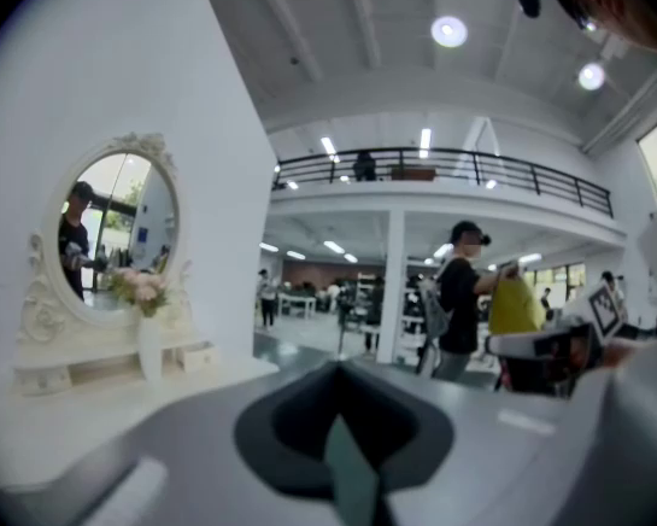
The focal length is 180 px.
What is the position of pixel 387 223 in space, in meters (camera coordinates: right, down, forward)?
(1.190, -0.802, 3.537)

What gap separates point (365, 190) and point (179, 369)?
3003 mm

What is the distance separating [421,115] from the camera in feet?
11.581

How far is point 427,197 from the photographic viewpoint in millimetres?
2520

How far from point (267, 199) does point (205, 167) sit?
0.509m

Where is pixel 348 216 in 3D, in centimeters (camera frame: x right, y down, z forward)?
(37.3, -85.5, 326.9)

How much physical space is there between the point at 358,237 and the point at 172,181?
4.324m

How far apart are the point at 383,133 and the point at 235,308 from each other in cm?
559.7

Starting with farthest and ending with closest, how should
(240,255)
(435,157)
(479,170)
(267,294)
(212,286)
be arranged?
(267,294) > (435,157) > (479,170) > (240,255) > (212,286)

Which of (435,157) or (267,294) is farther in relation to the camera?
(267,294)

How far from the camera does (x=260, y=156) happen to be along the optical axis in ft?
3.632

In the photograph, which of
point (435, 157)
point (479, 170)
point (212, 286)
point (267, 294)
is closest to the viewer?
point (212, 286)

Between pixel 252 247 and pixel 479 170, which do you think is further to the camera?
pixel 479 170

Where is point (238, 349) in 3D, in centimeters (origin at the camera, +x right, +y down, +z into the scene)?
(-56.9, 53.4, 100.2)

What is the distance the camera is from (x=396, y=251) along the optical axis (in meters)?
2.592

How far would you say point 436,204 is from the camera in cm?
246.4

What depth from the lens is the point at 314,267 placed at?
6.060 metres

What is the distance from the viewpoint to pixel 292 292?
18.612 feet

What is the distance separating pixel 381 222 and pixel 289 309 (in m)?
4.021

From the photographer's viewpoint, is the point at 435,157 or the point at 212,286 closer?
the point at 212,286

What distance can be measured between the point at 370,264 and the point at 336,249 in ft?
4.762

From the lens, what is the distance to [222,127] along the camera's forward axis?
77.9 cm

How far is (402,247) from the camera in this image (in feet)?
8.408
